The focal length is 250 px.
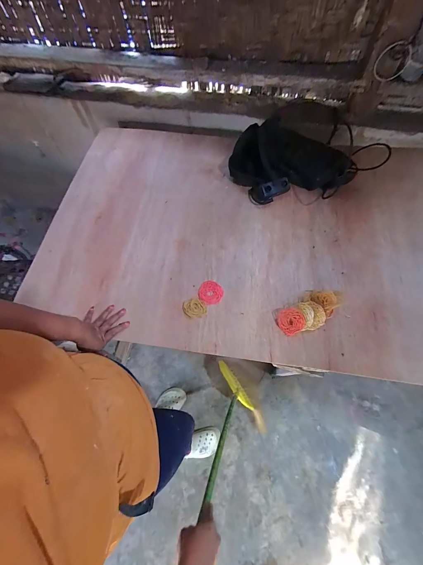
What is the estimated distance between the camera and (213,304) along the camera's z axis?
2.227ft

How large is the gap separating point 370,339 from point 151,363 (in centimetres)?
106.8

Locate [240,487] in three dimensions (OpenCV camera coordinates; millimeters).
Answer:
(129, 907, 1125)

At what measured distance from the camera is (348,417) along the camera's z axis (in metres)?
1.243

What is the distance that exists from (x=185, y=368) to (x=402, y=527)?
3.843ft

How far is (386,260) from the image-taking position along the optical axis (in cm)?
69.4

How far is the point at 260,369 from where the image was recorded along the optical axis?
1.311 m

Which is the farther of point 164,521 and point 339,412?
point 339,412

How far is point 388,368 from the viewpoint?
1.918 feet

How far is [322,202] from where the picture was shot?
78.7 cm

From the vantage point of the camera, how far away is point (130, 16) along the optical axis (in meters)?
0.867

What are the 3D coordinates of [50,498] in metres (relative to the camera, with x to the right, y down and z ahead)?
(-0.131, 0.175, 0.207)

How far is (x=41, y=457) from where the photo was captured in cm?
21.7

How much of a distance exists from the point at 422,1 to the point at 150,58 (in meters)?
0.824

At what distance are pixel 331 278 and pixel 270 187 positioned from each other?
335 millimetres

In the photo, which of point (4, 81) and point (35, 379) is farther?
point (4, 81)

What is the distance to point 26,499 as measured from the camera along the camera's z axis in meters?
0.191

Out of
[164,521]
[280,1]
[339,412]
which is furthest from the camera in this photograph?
[339,412]

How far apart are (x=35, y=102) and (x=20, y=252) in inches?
38.68

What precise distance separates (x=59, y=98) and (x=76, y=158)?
0.320 m

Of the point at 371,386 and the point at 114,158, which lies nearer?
the point at 114,158

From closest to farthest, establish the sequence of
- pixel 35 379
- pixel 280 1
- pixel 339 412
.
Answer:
pixel 35 379 < pixel 280 1 < pixel 339 412

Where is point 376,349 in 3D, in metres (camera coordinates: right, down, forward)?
(0.393, 0.159, 0.606)
